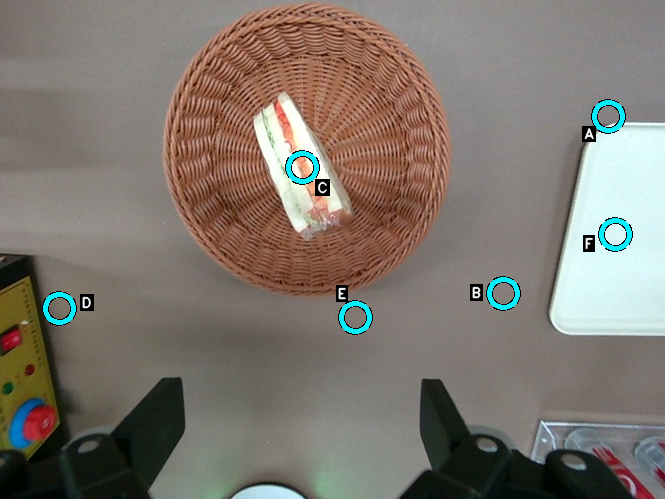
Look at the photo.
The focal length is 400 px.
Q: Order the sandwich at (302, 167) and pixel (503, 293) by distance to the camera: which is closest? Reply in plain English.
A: The sandwich at (302, 167).
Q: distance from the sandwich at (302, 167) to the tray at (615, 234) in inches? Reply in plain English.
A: Somewhere around 15.6 inches.
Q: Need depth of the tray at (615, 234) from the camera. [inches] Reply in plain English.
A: Maybe 19.3 inches.
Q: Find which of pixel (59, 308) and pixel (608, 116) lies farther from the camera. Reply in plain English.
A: I think pixel (59, 308).
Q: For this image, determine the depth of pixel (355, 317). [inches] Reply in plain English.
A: That's 20.9 inches.
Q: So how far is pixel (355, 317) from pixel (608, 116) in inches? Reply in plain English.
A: About 14.8 inches, straight-line.
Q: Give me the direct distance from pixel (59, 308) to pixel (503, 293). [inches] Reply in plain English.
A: Just about 22.9 inches.
